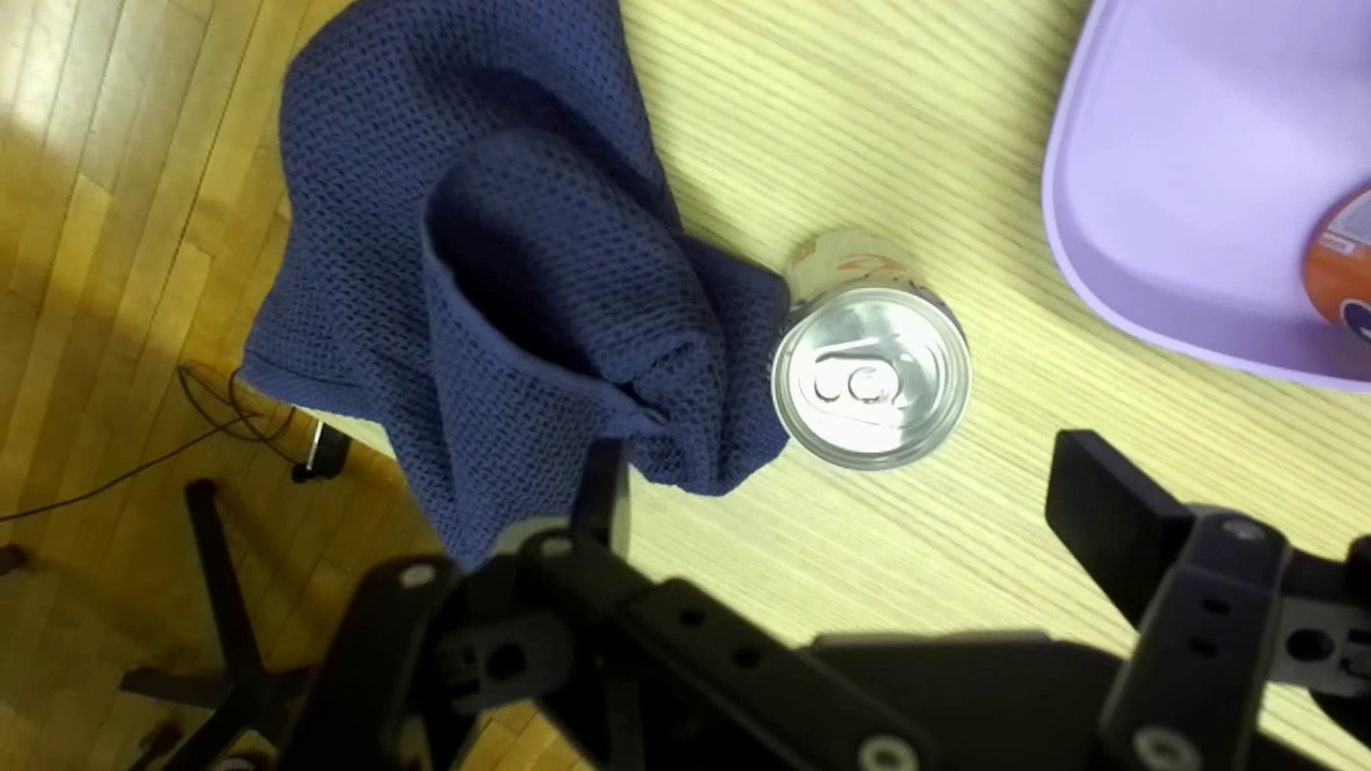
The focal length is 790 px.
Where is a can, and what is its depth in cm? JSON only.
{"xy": [873, 354], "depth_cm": 21.0}
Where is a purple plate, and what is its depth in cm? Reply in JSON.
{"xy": [1211, 130], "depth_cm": 26.7}
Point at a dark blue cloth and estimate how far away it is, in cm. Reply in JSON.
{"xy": [501, 314], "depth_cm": 28.4}
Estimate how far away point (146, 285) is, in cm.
116.8
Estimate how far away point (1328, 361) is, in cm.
27.0
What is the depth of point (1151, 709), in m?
0.08
